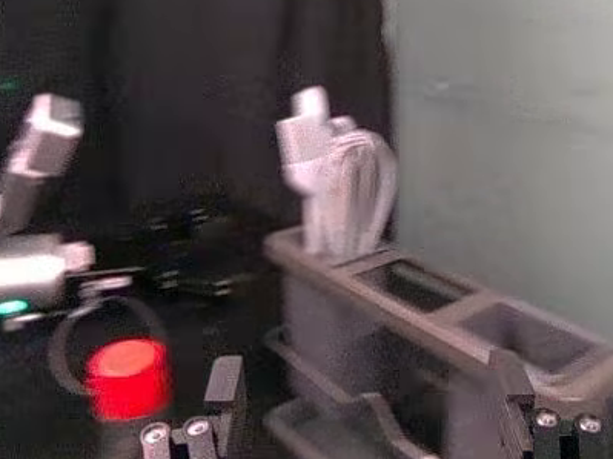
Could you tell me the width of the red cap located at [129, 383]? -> approx. 34 millimetres
